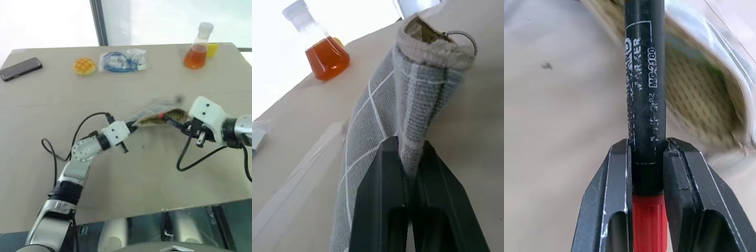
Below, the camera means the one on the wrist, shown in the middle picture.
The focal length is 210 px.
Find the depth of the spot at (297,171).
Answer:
About 26.1cm from the camera.
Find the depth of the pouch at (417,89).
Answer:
About 5.8cm from the camera.
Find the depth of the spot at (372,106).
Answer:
About 12.4cm from the camera.
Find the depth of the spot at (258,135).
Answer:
About 39.8cm from the camera.
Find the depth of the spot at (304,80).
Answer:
About 67.9cm from the camera.
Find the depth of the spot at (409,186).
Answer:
About 6.5cm from the camera.
